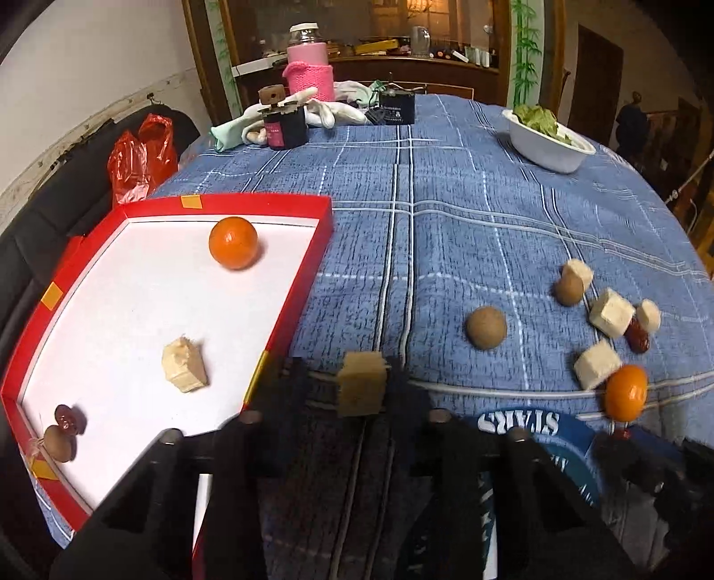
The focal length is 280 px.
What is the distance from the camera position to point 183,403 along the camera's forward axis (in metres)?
0.105

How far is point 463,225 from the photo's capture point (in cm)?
17.2

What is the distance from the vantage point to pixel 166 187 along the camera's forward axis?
0.249 m

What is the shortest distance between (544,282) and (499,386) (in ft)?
0.260

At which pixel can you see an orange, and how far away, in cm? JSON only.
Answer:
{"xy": [233, 243], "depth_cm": 14.1}

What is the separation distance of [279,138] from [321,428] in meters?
0.290

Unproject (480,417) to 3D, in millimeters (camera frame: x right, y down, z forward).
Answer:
(57, 52, 97)

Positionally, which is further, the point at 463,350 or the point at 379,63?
the point at 379,63

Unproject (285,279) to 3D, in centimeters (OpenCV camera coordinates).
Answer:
(-3.3, -0.8, 15.0)

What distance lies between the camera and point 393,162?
233mm

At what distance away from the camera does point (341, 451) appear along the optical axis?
0.093 metres

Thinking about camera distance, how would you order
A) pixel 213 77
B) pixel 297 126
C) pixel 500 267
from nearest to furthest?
pixel 500 267, pixel 297 126, pixel 213 77

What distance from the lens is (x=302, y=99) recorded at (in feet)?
0.882

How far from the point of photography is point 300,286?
0.416 feet

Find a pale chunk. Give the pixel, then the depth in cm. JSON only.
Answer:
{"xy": [184, 365], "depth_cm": 9.9}

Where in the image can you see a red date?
(67, 417)

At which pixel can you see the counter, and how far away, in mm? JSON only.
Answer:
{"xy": [446, 232], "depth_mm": 167}

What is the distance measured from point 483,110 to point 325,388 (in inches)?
19.92

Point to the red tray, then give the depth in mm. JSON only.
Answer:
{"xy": [308, 286], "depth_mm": 143}

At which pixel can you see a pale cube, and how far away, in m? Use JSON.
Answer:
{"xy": [360, 389], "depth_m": 0.095}

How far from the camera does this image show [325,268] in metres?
0.157

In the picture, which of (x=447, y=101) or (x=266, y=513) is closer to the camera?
(x=266, y=513)

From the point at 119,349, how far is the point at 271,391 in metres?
0.113
